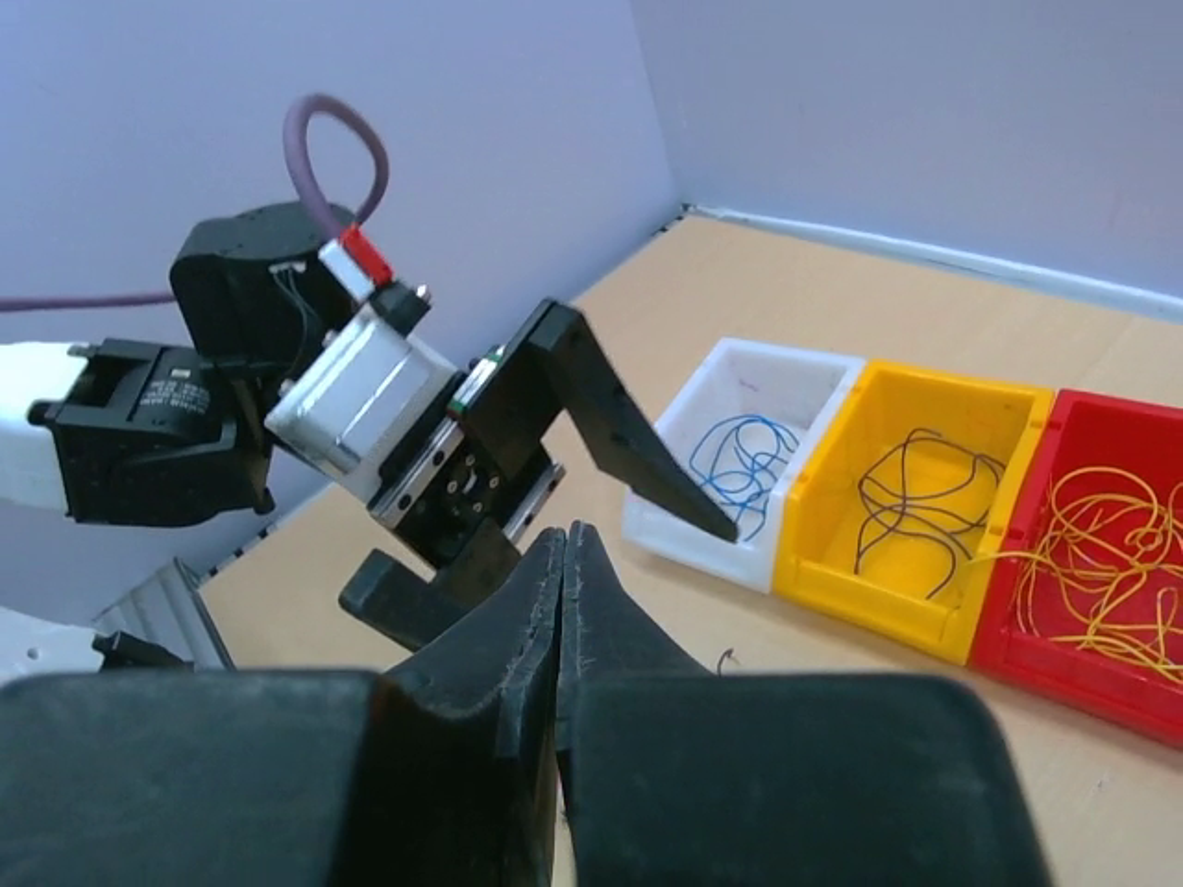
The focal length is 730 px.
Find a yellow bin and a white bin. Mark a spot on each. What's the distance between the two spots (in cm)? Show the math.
Yellow bin: at (890, 531), depth ≈ 49.3 cm
White bin: at (786, 387), depth ≈ 57.7 cm
Gap across the image ≈ 11.5 cm
Depth gap = 57.7 - 49.3 = 8.4 cm
Straight-line distance = sqrt(gap across the image^2 + depth gap^2) = sqrt(11.5^2 + 8.4^2) = 14.2 cm
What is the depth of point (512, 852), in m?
0.065
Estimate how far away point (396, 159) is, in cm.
72.5
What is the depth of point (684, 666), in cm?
7.7
